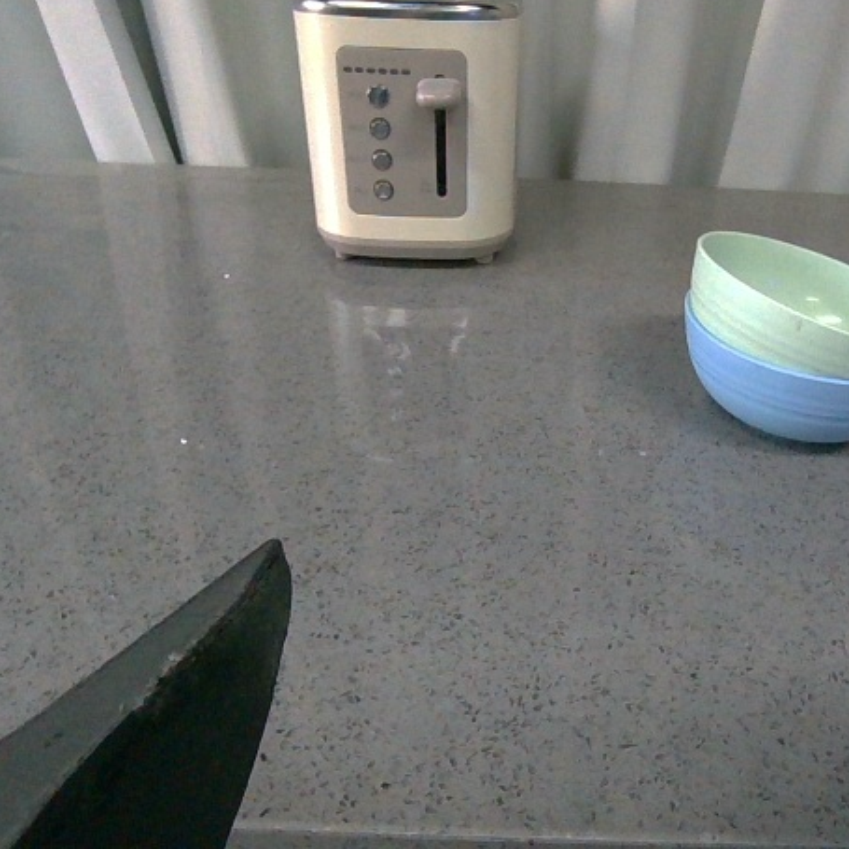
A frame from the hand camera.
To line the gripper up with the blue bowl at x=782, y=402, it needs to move 114mm to the right.
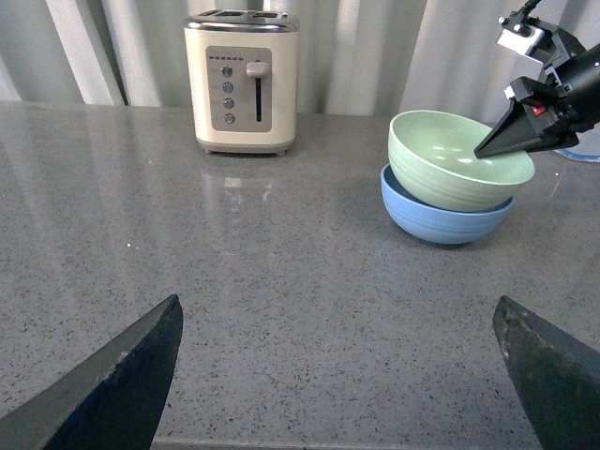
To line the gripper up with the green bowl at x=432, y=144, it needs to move 143mm to the right.
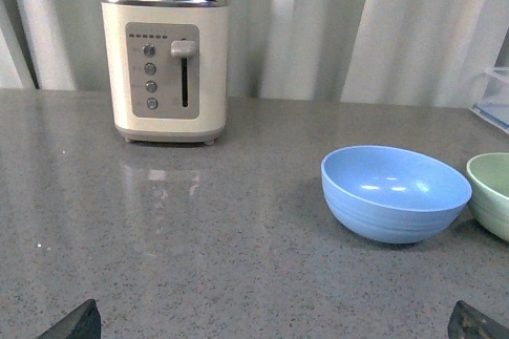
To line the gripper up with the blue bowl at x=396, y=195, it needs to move 162mm to the right.
